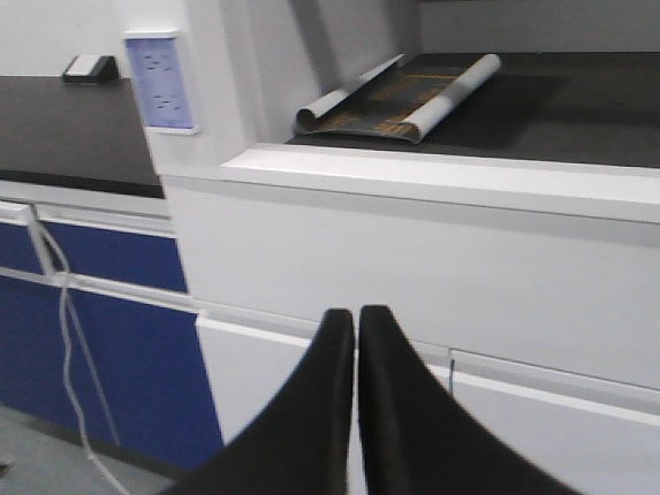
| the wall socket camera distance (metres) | 0.632 |
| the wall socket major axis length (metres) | 0.105 |
